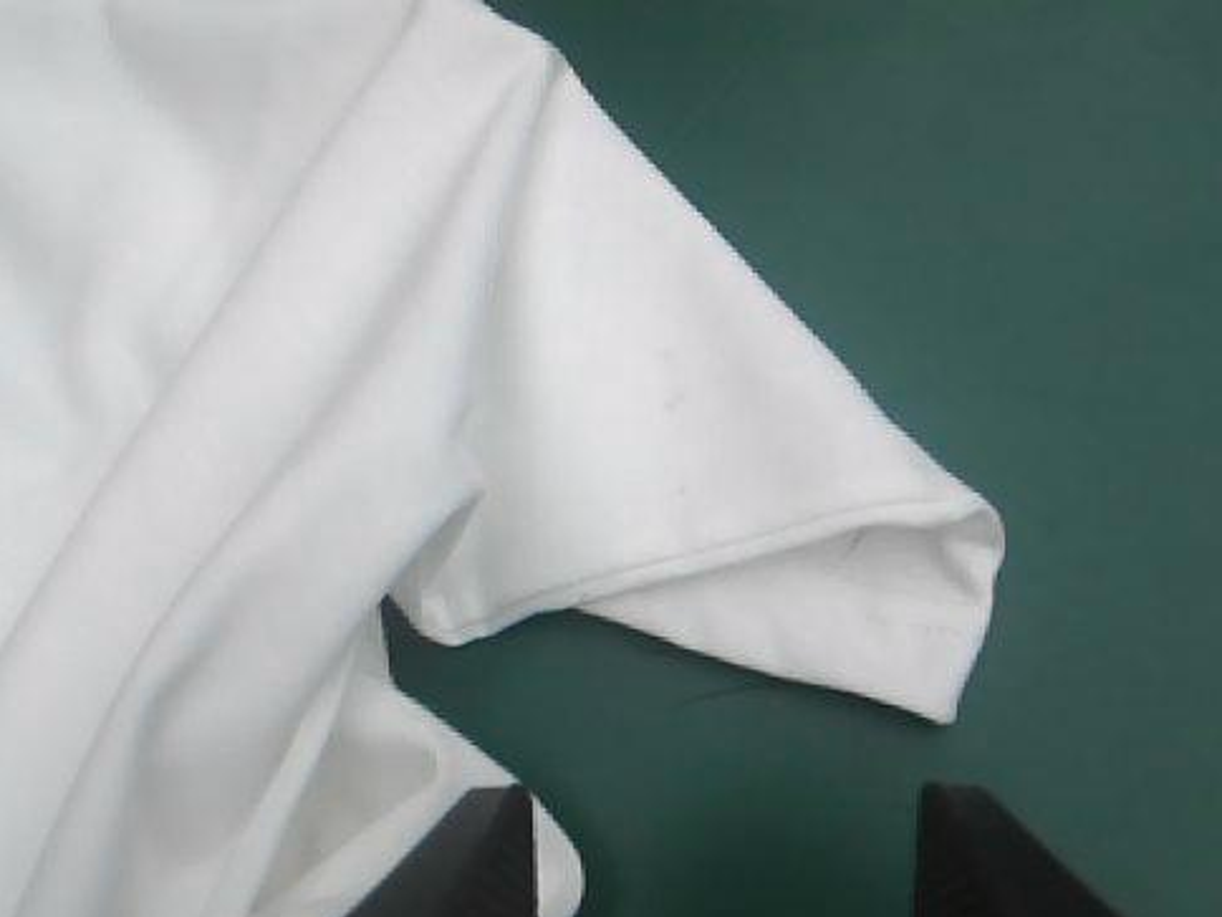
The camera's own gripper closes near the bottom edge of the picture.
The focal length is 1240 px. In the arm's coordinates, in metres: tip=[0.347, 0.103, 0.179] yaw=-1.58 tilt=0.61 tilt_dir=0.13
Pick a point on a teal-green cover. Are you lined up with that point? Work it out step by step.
Teal-green cover: pixel (1208, 377)
Going straight down, the gripper lands at: (756, 869)
Gap right in the image ≈ 0.082 m
Gap up in the image ≈ 0.091 m
Image right, in the arm's axes = (cos(yaw), sin(yaw)) = (cos(-1.58), sin(-1.58)) = (-0.009, -1.000)
Image up, in the arm's axes = (-sin(yaw), cos(yaw)) = (1.000, -0.009)
Move = gap right × image right + gap up × image up = 0.082 × (-0.009, -1.000) + 0.091 × (1.000, -0.009) = (0.090, -0.083) m
Target = tip + move = (0.347, 0.103) + (0.090, -0.083) = (0.437, 0.020) m
Length of the move = √(0.090² + (-0.083)²) = 0.122 m
Lined up (within 0.02 m)? 0.122 ≥ 0.02, so no
